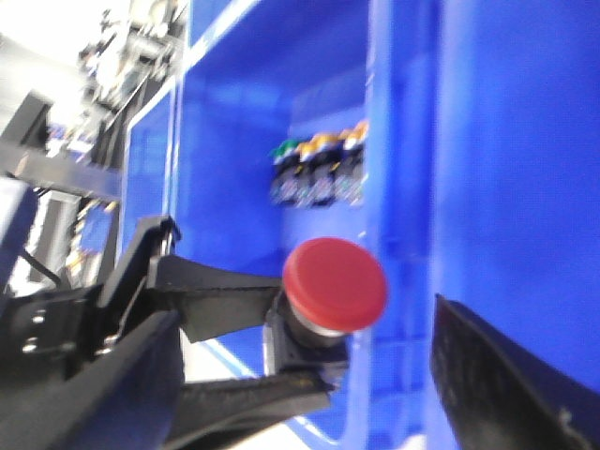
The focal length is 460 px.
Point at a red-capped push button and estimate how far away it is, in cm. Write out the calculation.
Position in the image: (334, 281)
Endpoints: (283, 274), (387, 294)
Size in pixels = sqrt((387 - 283)^2 + (294 - 274)^2) = 106 px
Actual size: about 3.3 cm
Distance from the camera = focal length * actual size / size in pixels = 460 * 3.3 / 106 = 14.3 cm
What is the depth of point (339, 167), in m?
0.50
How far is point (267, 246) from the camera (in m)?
0.65
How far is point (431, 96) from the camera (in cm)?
22.8
